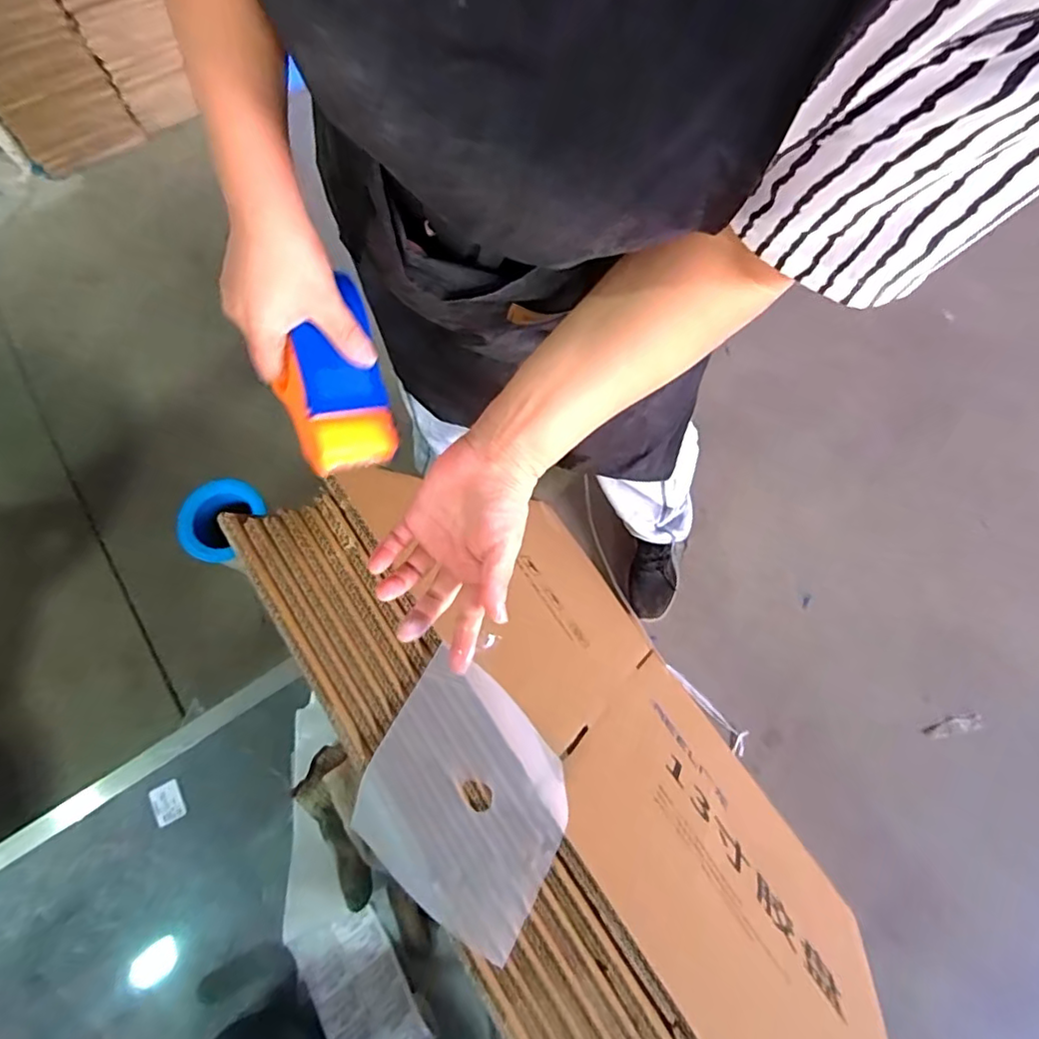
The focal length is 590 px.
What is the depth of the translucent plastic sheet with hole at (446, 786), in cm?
48.3
